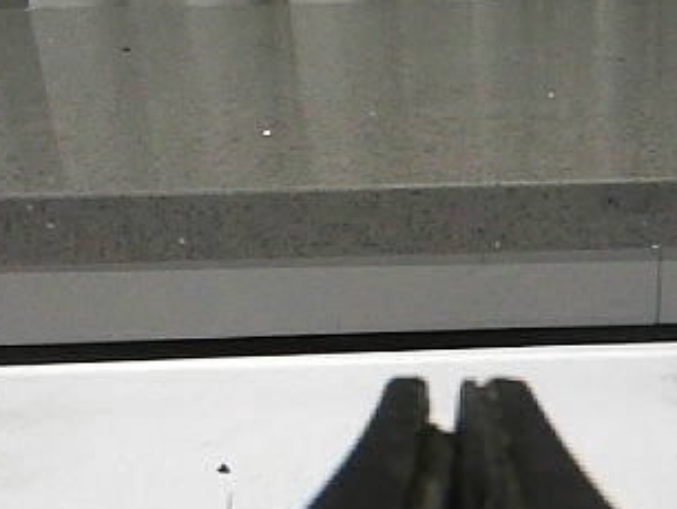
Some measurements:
Estimate how far from the lens pixel (x=578, y=392) is. Answer: about 539 mm
I want the one farther from the camera, pixel (x=498, y=193) or pixel (x=465, y=472). Answer: pixel (x=498, y=193)
pixel (x=521, y=291) vs pixel (x=640, y=434), which is further away Answer: pixel (x=521, y=291)
Is pixel (x=594, y=231) less than 1000 mm out from the lens? Yes or no? Answer: yes
How far is pixel (x=640, y=434) away from pixel (x=521, y=291)? Answer: about 115 mm
Compute the depth of pixel (x=651, y=206) in camera coordinates. Answer: about 552 mm
need distance pixel (x=578, y=392) to pixel (x=594, y=231) Answer: about 86 mm
